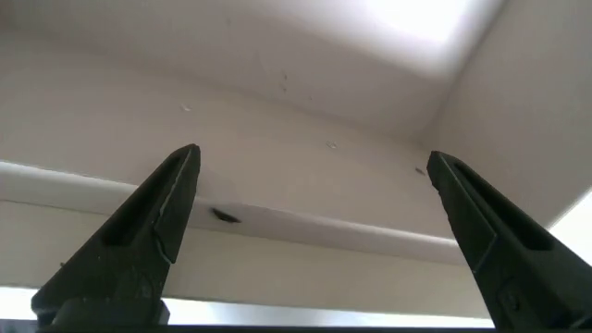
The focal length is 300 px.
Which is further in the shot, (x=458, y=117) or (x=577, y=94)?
(x=458, y=117)

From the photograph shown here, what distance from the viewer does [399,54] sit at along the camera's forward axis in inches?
9.51

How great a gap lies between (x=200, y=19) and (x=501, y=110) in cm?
22.0

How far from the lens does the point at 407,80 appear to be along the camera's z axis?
0.835 feet

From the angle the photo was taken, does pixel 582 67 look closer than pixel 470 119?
Yes

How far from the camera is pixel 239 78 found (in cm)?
23.7

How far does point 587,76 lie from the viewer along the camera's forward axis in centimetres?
16.3

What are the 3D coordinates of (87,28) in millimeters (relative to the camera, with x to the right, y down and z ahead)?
(-141, -93, 203)

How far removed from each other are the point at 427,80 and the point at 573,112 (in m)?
0.107

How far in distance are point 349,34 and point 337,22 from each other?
0.013 m

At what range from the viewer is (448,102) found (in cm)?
25.8

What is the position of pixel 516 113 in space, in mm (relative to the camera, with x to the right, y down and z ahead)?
(147, -35, 198)

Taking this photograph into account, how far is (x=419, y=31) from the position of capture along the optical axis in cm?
23.3

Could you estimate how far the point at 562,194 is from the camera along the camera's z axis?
165 mm

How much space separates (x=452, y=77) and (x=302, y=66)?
12.8 centimetres

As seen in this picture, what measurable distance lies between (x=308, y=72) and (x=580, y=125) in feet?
0.567

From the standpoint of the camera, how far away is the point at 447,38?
23.7cm

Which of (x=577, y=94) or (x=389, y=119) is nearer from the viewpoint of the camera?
(x=577, y=94)

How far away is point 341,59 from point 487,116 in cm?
11.6

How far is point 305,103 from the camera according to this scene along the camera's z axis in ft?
0.836

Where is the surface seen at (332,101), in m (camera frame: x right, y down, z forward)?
(0.032, -0.055, 0.258)
